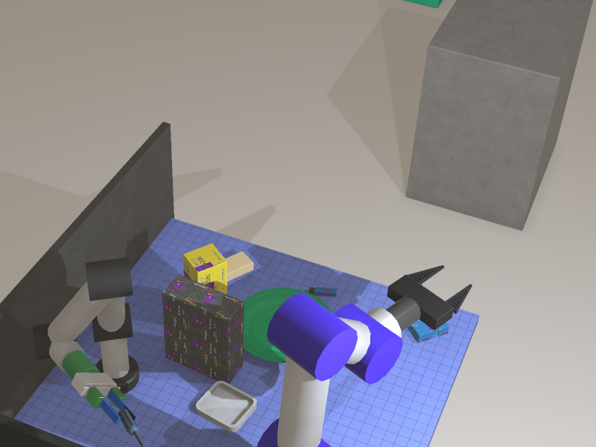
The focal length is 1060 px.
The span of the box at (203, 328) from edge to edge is 0.19 m.
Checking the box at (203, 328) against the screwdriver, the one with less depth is the screwdriver.
